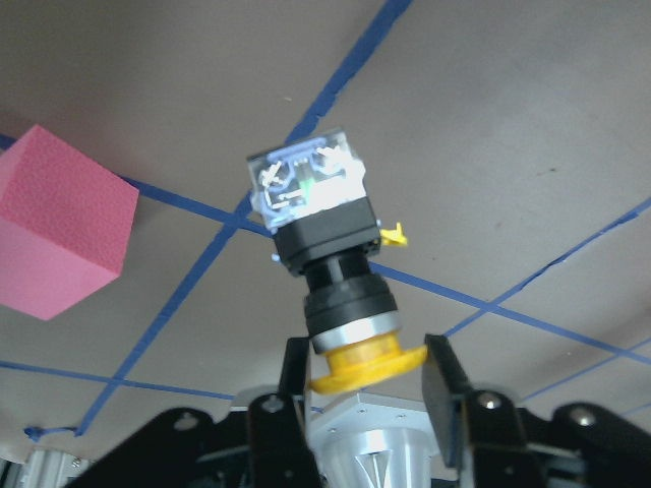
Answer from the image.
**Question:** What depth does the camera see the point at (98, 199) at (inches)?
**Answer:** 9.3

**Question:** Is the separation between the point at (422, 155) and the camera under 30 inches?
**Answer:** Yes

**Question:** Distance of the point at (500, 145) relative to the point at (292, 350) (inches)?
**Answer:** 7.6

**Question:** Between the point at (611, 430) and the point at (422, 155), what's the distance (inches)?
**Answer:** 7.7

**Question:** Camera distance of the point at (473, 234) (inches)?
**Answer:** 13.1

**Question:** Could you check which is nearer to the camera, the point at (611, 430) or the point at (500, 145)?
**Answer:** point at (611, 430)

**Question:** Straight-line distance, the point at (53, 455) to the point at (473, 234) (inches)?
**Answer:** 21.3

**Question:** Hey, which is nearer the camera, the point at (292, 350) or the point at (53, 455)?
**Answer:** point at (292, 350)

